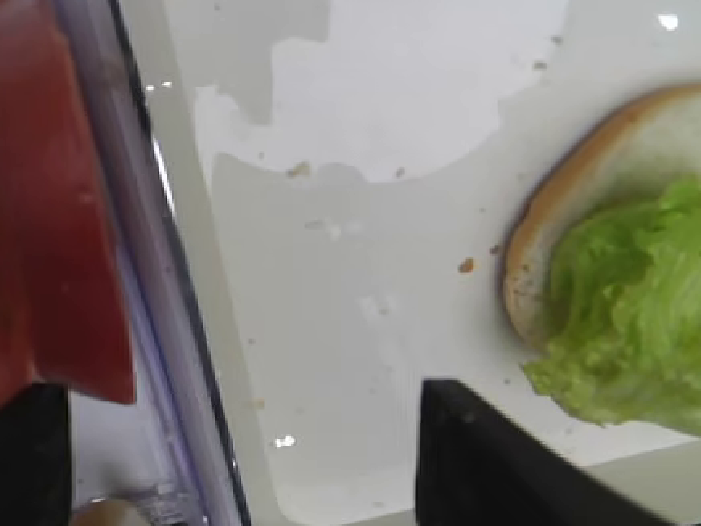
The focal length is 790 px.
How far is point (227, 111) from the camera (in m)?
0.19
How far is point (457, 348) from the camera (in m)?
0.23
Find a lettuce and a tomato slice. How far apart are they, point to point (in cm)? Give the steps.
Lettuce: pixel (650, 279), depth ≈ 18.0 cm
Tomato slice: pixel (50, 198), depth ≈ 12.4 cm
Offset in the image plane ≈ 12.3 cm
Depth offset = 18.0 − 12.4 = 5.6 cm
Distance = √(offset in the image plane² + depth offset²) = √(12.3² + 5.6²) = 13.5 cm
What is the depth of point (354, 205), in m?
0.20
